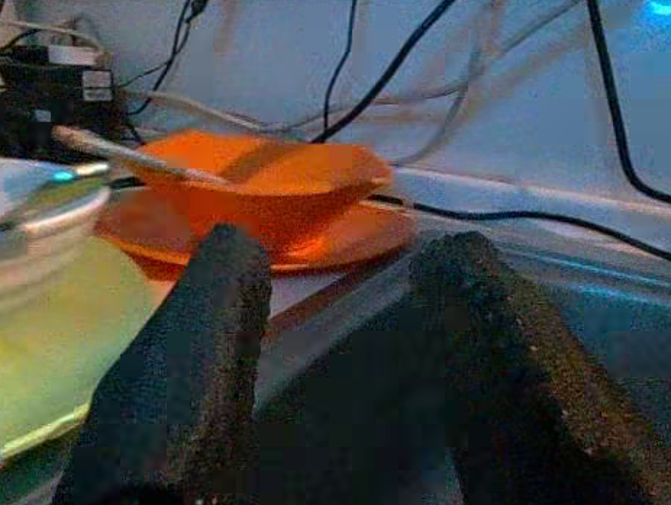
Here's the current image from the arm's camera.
1. Are the camera and pixel column 434, row 86 separated by more than 10 in?
Yes
2. Are the camera and pixel column 503, row 362 separated by more than 2.1 in?
Yes
3. Are the camera and pixel column 342, row 177 separated by more than 10 in?
Yes
4. Are the camera and pixel column 352, row 164 separated by more than 7 in?
Yes
